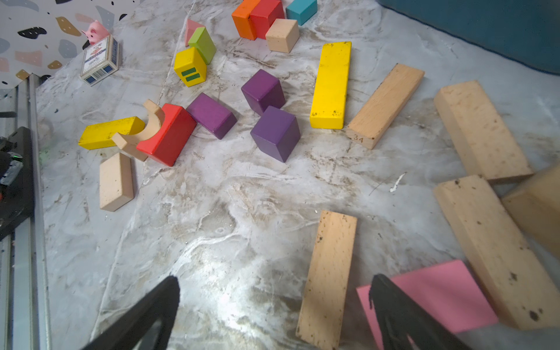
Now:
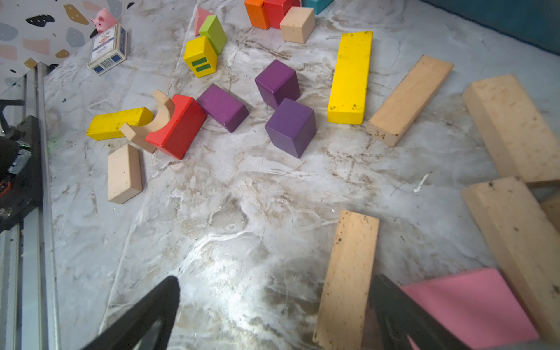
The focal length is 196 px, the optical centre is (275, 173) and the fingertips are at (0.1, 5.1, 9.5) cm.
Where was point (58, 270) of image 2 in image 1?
[49, 279]
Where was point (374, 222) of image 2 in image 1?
[352, 220]
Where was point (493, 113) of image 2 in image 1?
[459, 116]
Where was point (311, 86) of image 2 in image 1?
[296, 94]
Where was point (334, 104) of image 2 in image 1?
[316, 110]
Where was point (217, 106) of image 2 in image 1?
[206, 114]
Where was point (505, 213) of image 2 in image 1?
[469, 209]
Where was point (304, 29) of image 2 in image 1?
[288, 40]
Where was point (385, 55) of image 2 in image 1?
[364, 63]
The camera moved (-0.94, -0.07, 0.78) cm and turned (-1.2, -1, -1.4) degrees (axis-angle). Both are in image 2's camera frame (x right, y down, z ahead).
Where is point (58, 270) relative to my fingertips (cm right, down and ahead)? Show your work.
In image 1: (49, 279)
Lens distortion: small
Corrected for the turn = (49, 279) rotated by (1.2, 1, 1.4) degrees = (57, 266)
Disparity in y = 266 − 270 = -4 px, too small to triangulate
Depth by eye ≈ 20.3 cm
Right of the camera ≈ -22.6 cm
Down from the camera ≈ 9.4 cm
From the fingertips = (right, down, depth) − fingertips = (-22.6, 9.4, 20.3) − (0.1, 5.1, 9.5) = (-22.7, 4.3, 10.8) cm
Between the fingers? no
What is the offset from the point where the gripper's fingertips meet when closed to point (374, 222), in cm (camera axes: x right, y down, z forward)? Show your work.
In image 1: (352, 220)
Lens distortion: small
Corrected for the turn = (352, 220) rotated by (1.2, 1, 1.4) degrees = (354, 218)
Disparity in x = 354 − 374 = -20 px
Pixels from centre = 354 − 275 = 79 px
Depth = (focal length × move right − pixels from centre × move ahead) / disparity = (196 × (-0.94) − 79 × 0.78) / (-20) = (-184.24 − 61.62) / (-20) = -245.86 / (-20) = 12.3 cm
Right of the camera ≈ 6.2 cm
Down from the camera ≈ 2.8 cm
From the fingertips = (right, down, depth) − fingertips = (6.2, 2.8, 12.3) − (0.1, 5.1, 9.5) = (6.1, -2.3, 2.8) cm
Between the fingers? no
